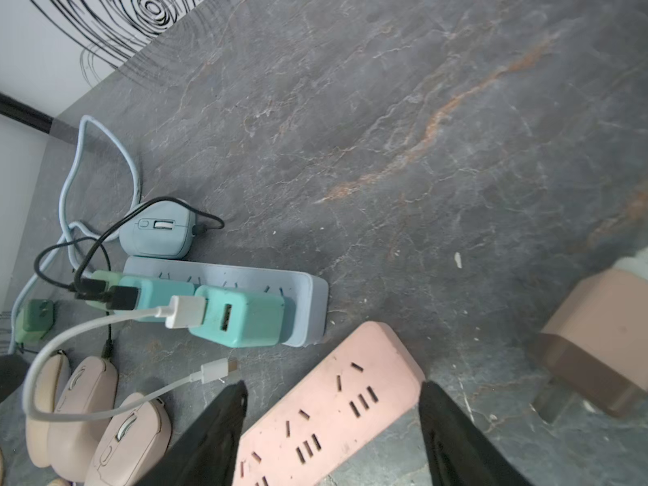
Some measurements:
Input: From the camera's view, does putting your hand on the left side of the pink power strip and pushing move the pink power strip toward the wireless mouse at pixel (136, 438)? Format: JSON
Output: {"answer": "no"}
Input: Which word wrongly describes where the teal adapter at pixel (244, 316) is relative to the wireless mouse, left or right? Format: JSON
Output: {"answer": "left"}
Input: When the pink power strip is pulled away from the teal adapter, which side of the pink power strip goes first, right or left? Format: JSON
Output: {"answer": "right"}
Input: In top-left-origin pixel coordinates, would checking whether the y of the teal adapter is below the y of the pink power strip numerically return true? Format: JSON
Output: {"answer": "yes"}
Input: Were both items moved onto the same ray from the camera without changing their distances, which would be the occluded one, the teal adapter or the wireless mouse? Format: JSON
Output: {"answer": "the wireless mouse"}
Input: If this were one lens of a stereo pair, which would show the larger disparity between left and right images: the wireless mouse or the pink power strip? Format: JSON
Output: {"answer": "the pink power strip"}
